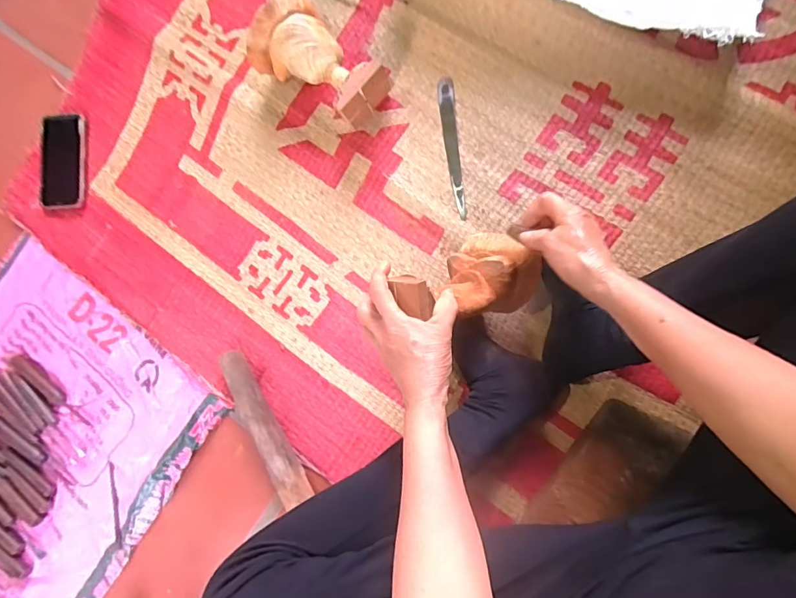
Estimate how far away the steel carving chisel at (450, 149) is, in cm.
63.3
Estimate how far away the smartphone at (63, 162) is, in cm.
72.5
